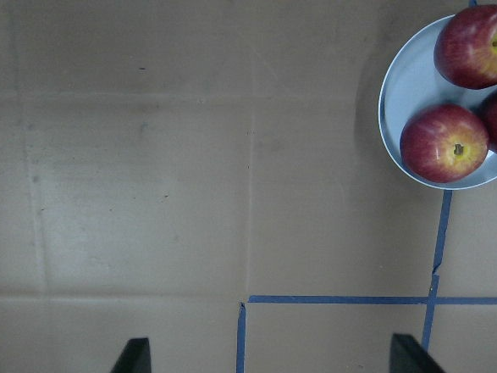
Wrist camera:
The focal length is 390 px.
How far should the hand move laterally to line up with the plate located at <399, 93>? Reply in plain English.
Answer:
Should be 0.159m to the right.
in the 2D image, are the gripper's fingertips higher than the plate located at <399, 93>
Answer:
Nope.
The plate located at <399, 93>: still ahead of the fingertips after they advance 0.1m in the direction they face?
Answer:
yep
